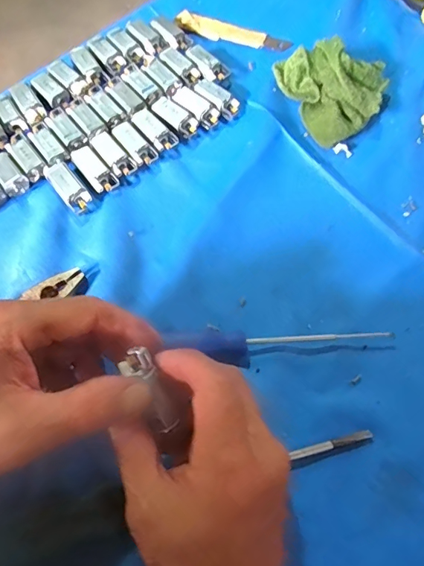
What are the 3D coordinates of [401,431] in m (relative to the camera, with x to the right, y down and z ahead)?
(0.124, 0.098, 0.290)

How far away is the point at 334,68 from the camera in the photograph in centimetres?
36.6

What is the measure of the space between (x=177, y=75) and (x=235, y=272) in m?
0.199

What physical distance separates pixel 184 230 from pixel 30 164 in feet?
0.466

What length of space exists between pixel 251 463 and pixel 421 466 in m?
0.146

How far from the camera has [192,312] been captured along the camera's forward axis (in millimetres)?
320

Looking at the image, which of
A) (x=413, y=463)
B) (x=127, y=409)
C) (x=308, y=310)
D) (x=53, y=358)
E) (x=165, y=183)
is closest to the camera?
(x=127, y=409)

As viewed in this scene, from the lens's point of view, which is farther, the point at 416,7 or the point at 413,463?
the point at 416,7

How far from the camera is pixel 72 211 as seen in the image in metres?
0.356

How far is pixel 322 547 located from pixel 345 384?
100 millimetres

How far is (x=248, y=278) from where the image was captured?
13.10 inches

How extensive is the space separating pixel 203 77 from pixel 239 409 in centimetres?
31.3

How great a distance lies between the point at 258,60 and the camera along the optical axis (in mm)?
421

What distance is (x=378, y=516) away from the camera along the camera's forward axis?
26.9cm

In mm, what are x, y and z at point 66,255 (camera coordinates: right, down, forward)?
(-112, -21, 339)

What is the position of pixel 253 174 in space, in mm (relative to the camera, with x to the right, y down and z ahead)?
(34, -89, 363)

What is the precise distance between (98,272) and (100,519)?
163 millimetres

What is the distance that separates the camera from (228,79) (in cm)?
40.6

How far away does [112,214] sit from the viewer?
35.3 cm

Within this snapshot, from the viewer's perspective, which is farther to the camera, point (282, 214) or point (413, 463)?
point (282, 214)

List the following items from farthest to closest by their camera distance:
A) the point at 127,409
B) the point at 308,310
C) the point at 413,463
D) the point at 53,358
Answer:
the point at 308,310 → the point at 413,463 → the point at 53,358 → the point at 127,409

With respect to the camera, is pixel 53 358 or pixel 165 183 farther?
pixel 165 183

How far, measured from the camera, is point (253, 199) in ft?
1.169
